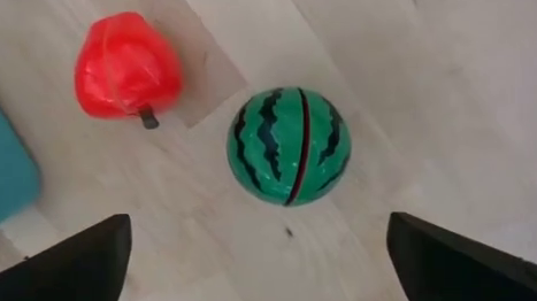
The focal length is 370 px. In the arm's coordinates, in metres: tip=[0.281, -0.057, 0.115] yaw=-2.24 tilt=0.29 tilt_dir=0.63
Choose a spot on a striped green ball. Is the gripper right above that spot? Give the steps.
Striped green ball: at (288, 145)
Where the gripper would land: (284, 168)
Offset right in the picture: about 0.001 m
Offset up in the picture: about 0.011 m
Picture right, in the arm's axes = (cos(yaw), sin(yaw)) = (cos(-2.24), sin(-2.24)) = (-0.620, -0.784)
Picture up, in the arm's axes = (-sin(yaw), cos(yaw)) = (0.784, -0.620)
Move = offset right * picture right + offset up * picture up = 0.001 * (-0.620, -0.784) + 0.011 * (0.784, -0.620) = (0.008, -0.008) m
Goal = tip + move = (0.281, -0.057) + (0.008, -0.008) = (0.289, -0.065) m
Length of the move = sqrt(0.008^2 + (-0.008)^2) = 0.011 m
Lined up (within 0.02 m)? 0.011 < 0.02, so yes
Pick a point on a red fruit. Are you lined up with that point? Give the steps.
Red fruit: at (127, 64)
Where the gripper would land: (284, 168)
Offset right in the picture: about -0.081 m
Offset up in the picture: about 0.044 m
Picture right, in the arm's axes = (cos(yaw), sin(yaw)) = (cos(-2.24), sin(-2.24)) = (-0.620, -0.784)
Picture up, in the arm's axes = (-sin(yaw), cos(yaw)) = (0.784, -0.620)
Move = offset right * picture right + offset up * picture up = -0.081 * (-0.620, -0.784) + 0.044 * (0.784, -0.620) = (0.085, 0.036) m
Goal = tip + move = (0.281, -0.057) + (0.085, 0.036) = (0.366, -0.021) m
Length of the move = sqrt(0.085^2 + 0.036^2) = 0.092 m
Lined up (within 0.02 m)? 0.092 >= 0.02, so no
